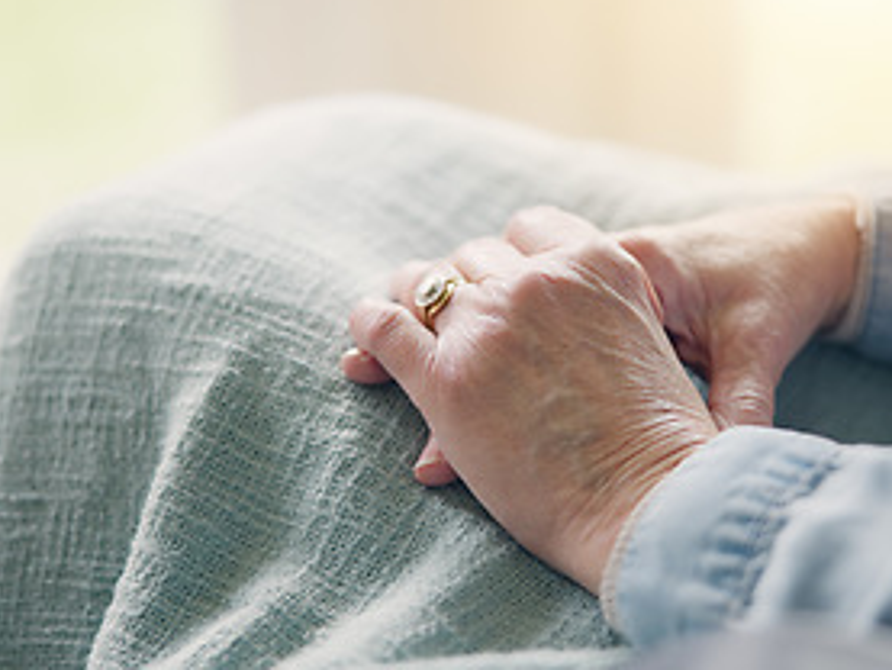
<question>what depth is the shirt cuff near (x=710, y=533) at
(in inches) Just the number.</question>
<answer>30.8</answer>
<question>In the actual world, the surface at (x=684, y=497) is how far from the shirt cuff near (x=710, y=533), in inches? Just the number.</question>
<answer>0.8</answer>
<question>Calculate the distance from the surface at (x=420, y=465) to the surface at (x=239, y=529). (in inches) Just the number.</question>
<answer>2.9</answer>
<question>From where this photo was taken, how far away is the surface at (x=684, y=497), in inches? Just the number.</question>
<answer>31.4</answer>
